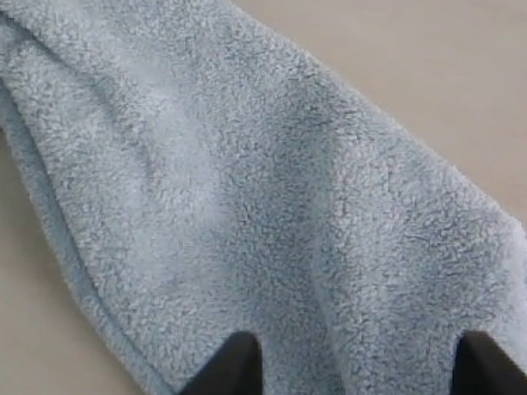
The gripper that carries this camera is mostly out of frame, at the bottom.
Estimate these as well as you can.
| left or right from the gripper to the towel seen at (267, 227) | left |
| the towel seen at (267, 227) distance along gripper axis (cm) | 17 |
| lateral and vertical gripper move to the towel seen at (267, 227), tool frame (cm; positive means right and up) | [-4, -4] |
